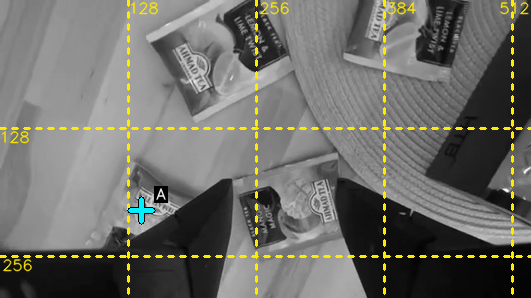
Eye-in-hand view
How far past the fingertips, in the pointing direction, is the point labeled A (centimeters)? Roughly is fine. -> 7 cm
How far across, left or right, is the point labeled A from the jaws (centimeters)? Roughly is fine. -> Left 10 cm
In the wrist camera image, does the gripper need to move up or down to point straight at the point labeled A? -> Down
